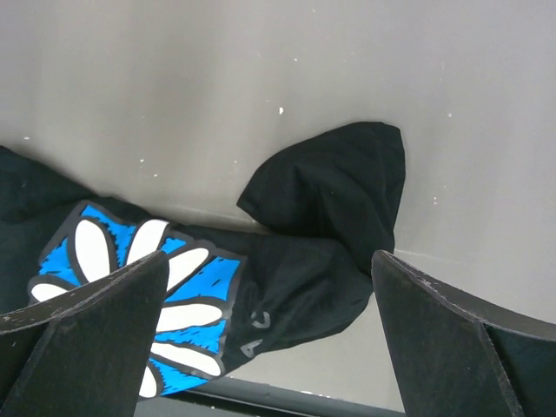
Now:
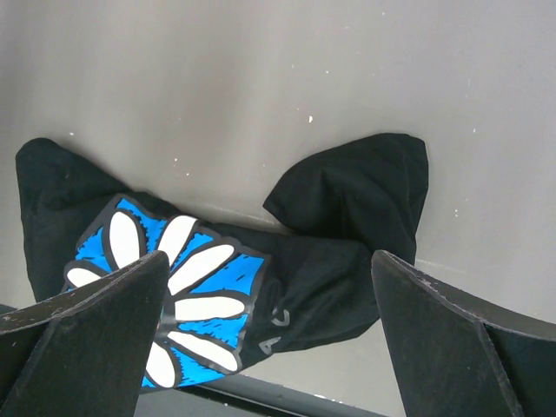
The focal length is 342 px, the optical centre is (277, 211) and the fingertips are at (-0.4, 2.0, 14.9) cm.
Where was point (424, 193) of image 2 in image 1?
[401, 182]
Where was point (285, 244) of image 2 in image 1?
[261, 245]
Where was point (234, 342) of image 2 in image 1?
[214, 347]
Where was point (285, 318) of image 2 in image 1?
[265, 320]
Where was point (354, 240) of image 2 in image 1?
[330, 238]
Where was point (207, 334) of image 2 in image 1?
[185, 342]
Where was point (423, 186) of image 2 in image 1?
[400, 175]
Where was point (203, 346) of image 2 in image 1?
[183, 354]
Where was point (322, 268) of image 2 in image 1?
[300, 268]
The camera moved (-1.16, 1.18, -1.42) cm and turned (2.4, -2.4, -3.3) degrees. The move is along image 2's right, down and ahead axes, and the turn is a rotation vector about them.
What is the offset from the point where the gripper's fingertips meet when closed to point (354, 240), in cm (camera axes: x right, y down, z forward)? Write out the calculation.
Match in image 1: (330, 238)
Lens distortion: small
Without the rotation = (330, 238) rotated by (-2.4, 2.4, 3.3) degrees = (343, 256)
Shift in y = 256 - 240 = 16 px
Pixels from centre = 256 - 211 = 45 px
Depth = (focal length × move down - pixels from centre × move ahead) / shift = (342 × 1.18 - 45 × (-1.42)) / 16 = (403.56 - (-63.9)) / 16 = 467.46 / 16 = 29.2 cm
Right of the camera = (x - centre x) × depth / focal length = (354 - 277) × 29.2 / 342 = 6.6 cm
Down from the camera = (y - centre y) × depth / focal length = (240 - 211) × 29.2 / 342 = 2.5 cm
From the fingertips = (right, down, depth) - fingertips = (6.6, 2.5, 29.2) - (-0.4, 2.0, 14.9) = (7.0, 0.5, 14.3) cm
Would the fingertips close on that exact spot? no
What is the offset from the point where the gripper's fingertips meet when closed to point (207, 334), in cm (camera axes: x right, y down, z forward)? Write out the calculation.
Match in image 1: (185, 342)
Lens distortion: small
Without the rotation = (185, 342) rotated by (-2.4, 2.4, 3.3) degrees = (191, 352)
Shift in y = 352 - 334 = 18 px
Pixels from centre = 352 - 211 = 141 px
Depth = (focal length × move down - pixels from centre × move ahead) / shift = (342 × 1.18 - 141 × (-1.42)) / 18 = (403.56 - (-200.22)) / 18 = 603.78 / 18 = 33.5 cm
Right of the camera = (x - centre x) × depth / focal length = (207 - 277) × 33.5 / 342 = -6.9 cm
Down from the camera = (y - centre y) × depth / focal length = (334 - 211) × 33.5 / 342 = 12.0 cm
From the fingertips = (right, down, depth) - fingertips = (-6.9, 12.0, 33.5) - (-0.4, 2.0, 14.9) = (-6.5, 10.0, 18.6) cm
Would the fingertips close on that exact spot? no
